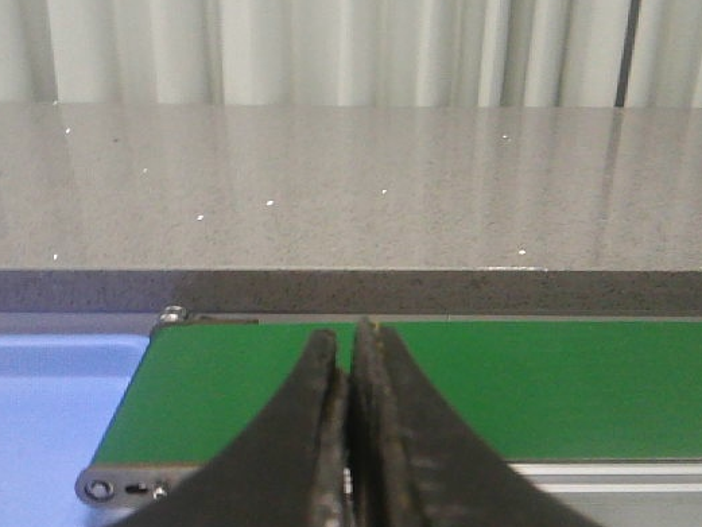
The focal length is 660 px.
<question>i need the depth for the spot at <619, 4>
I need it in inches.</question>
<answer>42.2</answer>
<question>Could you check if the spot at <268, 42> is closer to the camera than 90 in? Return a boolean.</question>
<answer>true</answer>
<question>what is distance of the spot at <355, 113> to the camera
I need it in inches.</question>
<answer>42.4</answer>
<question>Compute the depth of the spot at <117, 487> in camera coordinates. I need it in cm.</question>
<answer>37.4</answer>
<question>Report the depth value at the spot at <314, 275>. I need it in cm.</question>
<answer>54.1</answer>
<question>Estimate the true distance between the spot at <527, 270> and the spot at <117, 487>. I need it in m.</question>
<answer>0.341</answer>
